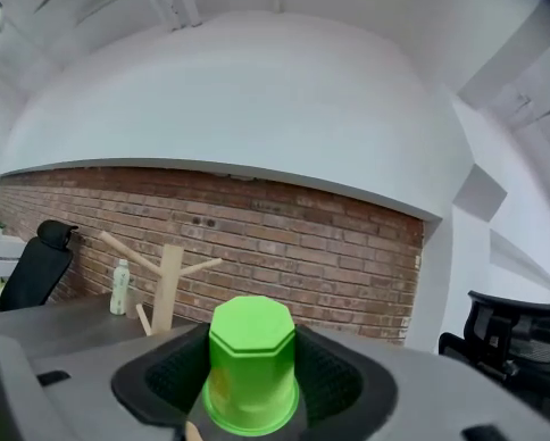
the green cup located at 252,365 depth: 2.7 in
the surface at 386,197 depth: 26.3 in
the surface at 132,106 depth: 27.2 in
